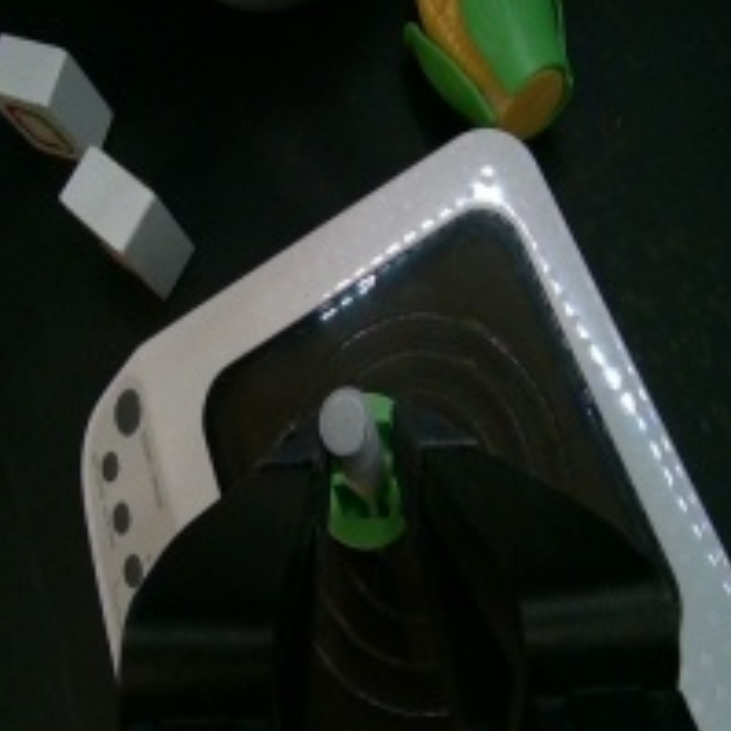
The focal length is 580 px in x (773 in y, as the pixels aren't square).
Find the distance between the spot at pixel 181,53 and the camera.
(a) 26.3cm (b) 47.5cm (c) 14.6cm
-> a
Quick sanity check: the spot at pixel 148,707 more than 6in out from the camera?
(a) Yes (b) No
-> b
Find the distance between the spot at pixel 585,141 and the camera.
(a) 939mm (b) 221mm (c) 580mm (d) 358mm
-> b
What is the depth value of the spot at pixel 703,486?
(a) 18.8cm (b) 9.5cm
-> a
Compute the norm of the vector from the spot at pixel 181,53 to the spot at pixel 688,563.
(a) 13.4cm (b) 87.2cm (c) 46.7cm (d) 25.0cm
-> d
